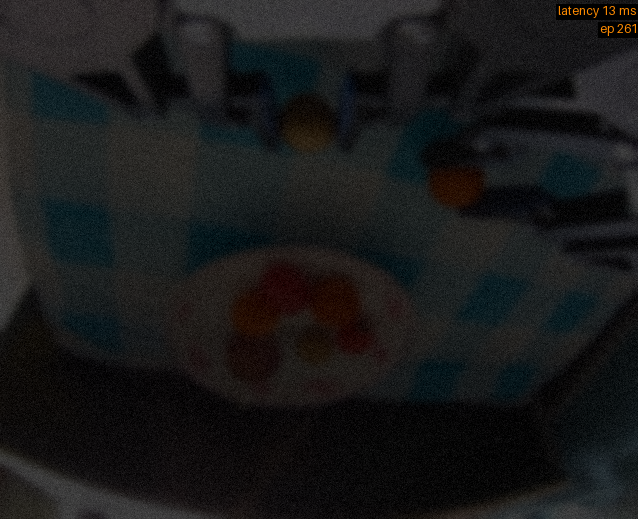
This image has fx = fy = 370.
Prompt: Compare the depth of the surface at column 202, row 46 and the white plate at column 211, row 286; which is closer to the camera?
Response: The surface at column 202, row 46 is closer to the camera.

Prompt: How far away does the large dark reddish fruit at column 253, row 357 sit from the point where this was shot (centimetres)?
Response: 26.0 centimetres or so.

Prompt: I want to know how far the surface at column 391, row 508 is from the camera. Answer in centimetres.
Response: Close to 26.7 centimetres.

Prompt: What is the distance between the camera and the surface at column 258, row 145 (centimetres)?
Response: It's roughly 19.7 centimetres from the lens.

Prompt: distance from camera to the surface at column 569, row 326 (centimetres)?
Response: Approximately 33.2 centimetres.

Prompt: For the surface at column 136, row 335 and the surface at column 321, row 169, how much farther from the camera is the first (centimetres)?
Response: The gap is 7.1 centimetres.

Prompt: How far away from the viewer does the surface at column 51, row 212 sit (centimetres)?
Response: Around 20.7 centimetres.

